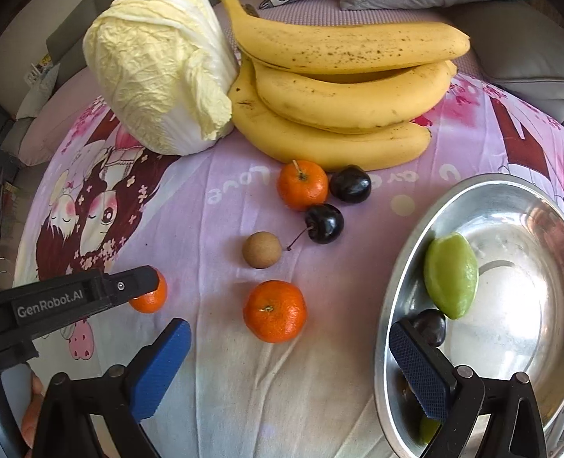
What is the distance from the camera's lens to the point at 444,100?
0.191 metres

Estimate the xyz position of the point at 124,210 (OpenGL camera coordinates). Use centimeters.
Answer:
(-17.2, 2.3, -22.0)

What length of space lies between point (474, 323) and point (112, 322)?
31.5 cm

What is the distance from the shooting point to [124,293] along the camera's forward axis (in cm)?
12.0

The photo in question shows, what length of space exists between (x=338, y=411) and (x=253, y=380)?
2.52 inches

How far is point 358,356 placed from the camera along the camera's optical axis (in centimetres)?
13.5

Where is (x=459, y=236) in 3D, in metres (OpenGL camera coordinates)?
(0.109, -0.002, -0.118)

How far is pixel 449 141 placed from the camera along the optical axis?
0.173m

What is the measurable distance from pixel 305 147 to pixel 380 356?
0.484 ft

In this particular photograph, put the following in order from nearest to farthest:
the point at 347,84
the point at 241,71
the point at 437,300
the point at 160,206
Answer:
1. the point at 437,300
2. the point at 347,84
3. the point at 241,71
4. the point at 160,206

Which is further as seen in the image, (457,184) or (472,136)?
(472,136)

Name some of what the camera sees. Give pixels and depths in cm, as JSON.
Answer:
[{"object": "shiny metal bowl", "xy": [397, 299], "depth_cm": 11.7}]

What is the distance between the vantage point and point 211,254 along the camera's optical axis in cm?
17.9

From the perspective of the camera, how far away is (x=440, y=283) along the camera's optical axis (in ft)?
0.381

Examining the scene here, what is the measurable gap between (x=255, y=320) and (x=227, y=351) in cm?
4.7

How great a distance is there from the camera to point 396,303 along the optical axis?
11.7 centimetres

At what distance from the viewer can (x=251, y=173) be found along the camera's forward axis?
0.194 m

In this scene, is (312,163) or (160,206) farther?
(160,206)
